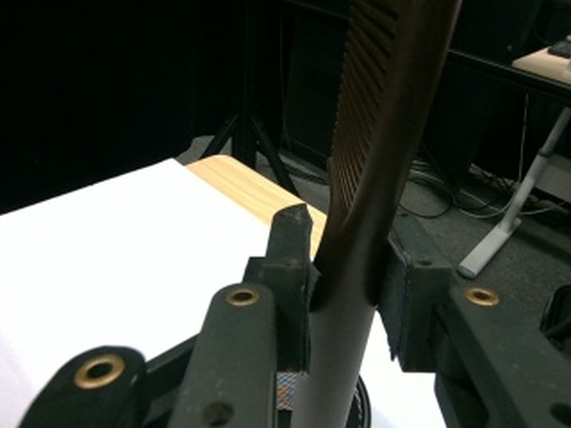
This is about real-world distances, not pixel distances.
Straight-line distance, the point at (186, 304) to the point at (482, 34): 140 cm.
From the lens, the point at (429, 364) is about 8 cm away.
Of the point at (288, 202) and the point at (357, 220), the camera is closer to the point at (357, 220).
